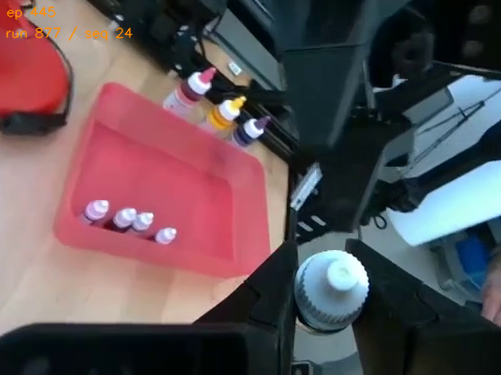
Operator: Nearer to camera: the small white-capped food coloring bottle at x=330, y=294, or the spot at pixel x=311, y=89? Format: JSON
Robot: {"estimate": "small white-capped food coloring bottle at x=330, y=294"}
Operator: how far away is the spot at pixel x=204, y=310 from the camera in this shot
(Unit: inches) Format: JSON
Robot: {"estimate_in": 17.2}
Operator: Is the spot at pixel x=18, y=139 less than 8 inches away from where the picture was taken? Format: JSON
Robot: {"estimate": false}
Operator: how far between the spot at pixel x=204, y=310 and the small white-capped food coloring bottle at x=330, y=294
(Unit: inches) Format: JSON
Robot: {"estimate_in": 15.5}
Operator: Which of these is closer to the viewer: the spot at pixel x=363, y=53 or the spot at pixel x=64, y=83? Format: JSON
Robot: {"estimate": "spot at pixel x=363, y=53"}
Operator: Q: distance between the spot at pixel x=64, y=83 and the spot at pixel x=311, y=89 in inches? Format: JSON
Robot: {"estimate_in": 15.1}
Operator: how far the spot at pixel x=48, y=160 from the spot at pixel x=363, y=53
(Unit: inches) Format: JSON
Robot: {"estimate_in": 14.7}
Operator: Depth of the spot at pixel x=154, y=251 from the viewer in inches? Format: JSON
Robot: {"estimate_in": 14.9}
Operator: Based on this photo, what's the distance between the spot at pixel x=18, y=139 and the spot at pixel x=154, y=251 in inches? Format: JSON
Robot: {"estimate_in": 7.1}
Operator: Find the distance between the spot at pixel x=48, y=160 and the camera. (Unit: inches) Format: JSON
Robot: {"estimate_in": 15.2}
